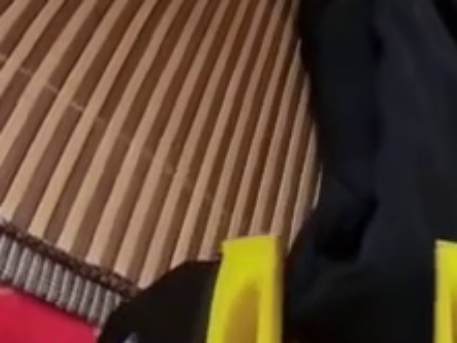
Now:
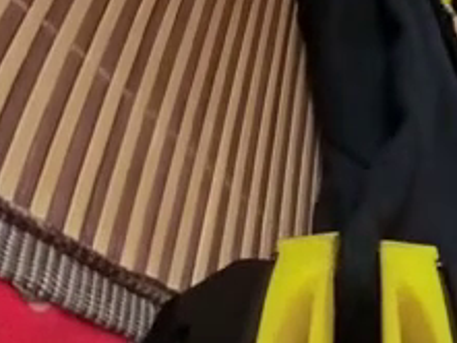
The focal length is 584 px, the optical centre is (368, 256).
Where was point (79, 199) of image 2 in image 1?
[46, 206]
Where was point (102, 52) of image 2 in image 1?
[76, 89]
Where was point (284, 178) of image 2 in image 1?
[277, 192]
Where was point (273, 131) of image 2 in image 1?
[266, 151]
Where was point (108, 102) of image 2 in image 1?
[80, 129]
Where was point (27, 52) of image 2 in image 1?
[4, 92]
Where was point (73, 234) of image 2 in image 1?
[37, 233]
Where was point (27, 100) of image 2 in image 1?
[2, 128]
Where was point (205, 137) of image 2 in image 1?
[185, 158]
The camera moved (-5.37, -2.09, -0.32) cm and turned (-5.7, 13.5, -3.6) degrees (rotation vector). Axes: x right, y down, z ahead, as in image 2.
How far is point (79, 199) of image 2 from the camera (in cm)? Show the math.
Match in image 1: (46, 206)
Lens distortion: too large to triangulate
Estimated depth ≈ 12.2 cm
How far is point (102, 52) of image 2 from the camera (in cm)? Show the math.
Match in image 1: (76, 89)
Lens distortion: too large to triangulate
Estimated depth ≈ 13.5 cm
